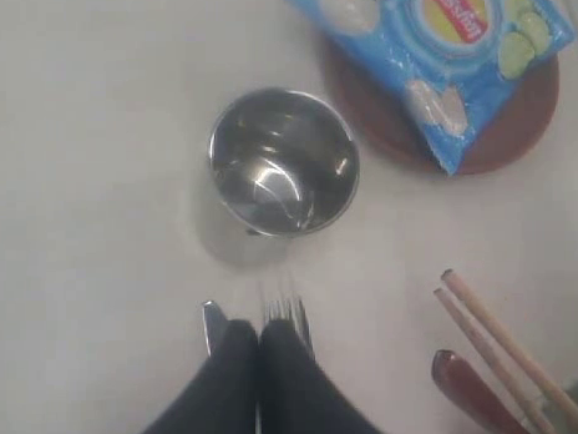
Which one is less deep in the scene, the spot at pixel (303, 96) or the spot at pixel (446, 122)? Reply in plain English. Going with the spot at pixel (303, 96).
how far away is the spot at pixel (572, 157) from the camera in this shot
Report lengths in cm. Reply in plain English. Looks like 40.1 cm.
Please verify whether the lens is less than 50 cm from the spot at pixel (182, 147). Yes
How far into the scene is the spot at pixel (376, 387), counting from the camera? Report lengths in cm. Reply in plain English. It's roughly 32.7 cm from the lens.
